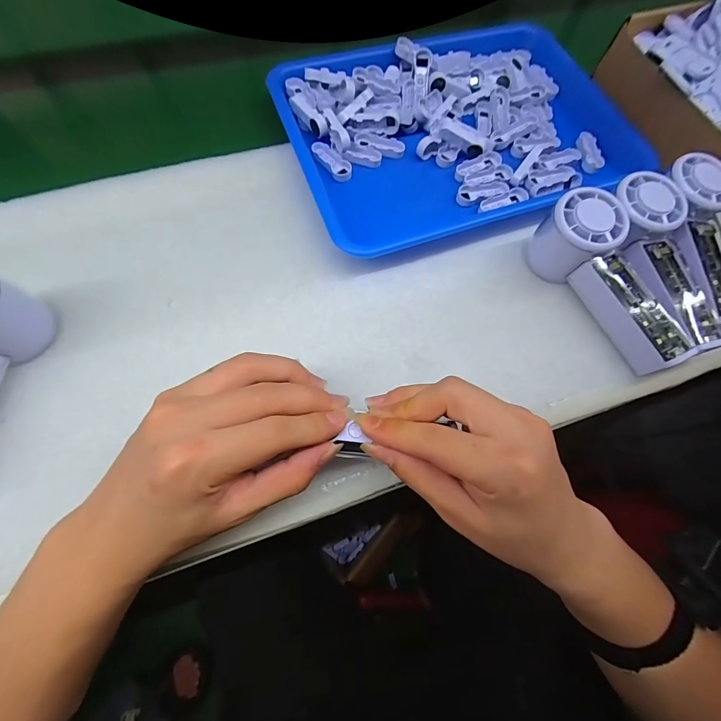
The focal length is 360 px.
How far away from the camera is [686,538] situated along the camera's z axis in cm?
23.8

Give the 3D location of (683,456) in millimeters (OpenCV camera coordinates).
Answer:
(419, 124, 463)

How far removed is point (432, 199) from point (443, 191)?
1.5 centimetres

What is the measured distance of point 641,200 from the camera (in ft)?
0.950

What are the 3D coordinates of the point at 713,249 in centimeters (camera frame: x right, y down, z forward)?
(29.5, -9.3, 29.9)

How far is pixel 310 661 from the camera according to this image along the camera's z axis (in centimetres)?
38.2

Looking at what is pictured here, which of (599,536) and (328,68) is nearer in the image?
(599,536)

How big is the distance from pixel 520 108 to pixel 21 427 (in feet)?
1.785

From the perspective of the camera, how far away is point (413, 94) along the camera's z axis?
372 millimetres

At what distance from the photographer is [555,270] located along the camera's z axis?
31.8 cm

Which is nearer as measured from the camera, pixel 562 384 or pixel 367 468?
pixel 367 468

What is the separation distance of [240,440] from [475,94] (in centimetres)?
43.0

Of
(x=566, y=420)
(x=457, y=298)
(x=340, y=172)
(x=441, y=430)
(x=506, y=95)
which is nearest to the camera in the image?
(x=441, y=430)

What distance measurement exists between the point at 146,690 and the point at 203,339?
84.3cm

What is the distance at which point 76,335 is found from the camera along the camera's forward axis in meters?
0.282

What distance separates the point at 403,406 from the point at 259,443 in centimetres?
8.4

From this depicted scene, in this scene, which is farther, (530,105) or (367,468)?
(530,105)

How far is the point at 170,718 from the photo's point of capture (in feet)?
2.371

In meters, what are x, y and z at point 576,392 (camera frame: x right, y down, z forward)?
(0.172, 0.026, 0.284)

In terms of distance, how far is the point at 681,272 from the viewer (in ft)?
0.951

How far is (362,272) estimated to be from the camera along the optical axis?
317 mm

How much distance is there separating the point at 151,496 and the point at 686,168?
1.514 feet

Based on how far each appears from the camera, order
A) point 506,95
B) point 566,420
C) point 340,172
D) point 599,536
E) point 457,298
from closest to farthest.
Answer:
point 599,536
point 566,420
point 457,298
point 340,172
point 506,95
